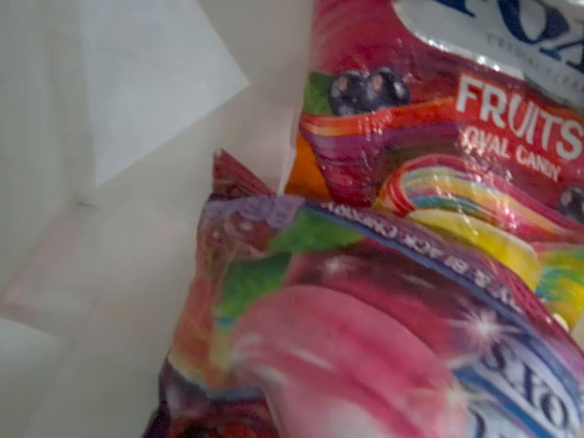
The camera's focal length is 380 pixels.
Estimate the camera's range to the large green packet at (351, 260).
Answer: I can't tell, because I don't see any large green packet.
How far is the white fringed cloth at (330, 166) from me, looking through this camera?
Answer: I can't spot any white fringed cloth.
